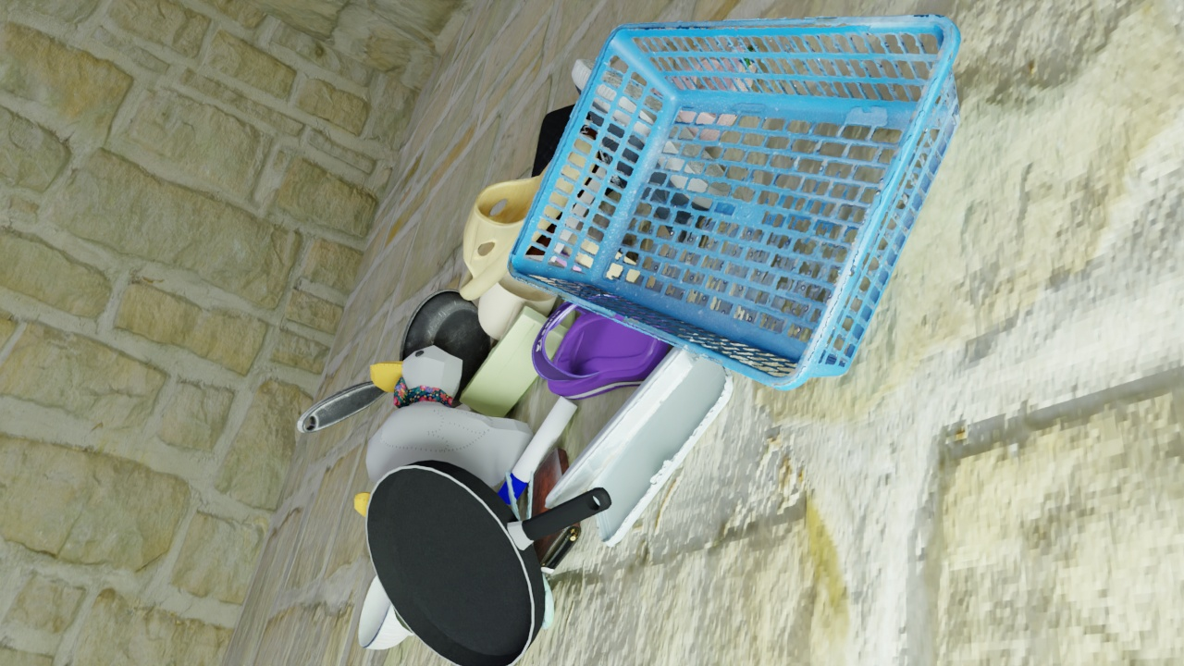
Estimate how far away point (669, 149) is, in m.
0.841
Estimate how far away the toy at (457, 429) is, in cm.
103.0
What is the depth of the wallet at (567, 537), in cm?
89.9
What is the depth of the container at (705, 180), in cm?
68.1
